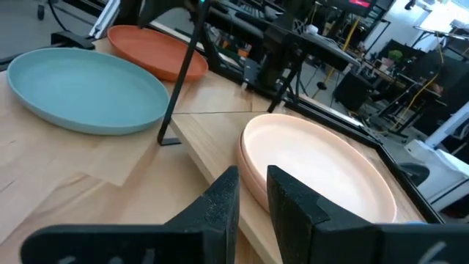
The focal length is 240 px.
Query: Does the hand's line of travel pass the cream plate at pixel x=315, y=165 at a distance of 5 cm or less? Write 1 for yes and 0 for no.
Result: 0
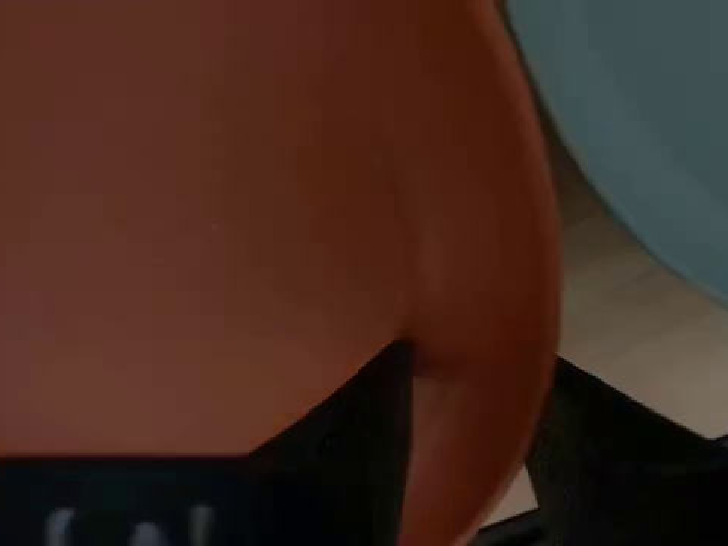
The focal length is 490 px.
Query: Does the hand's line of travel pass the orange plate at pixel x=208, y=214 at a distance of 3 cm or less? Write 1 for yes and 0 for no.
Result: 0
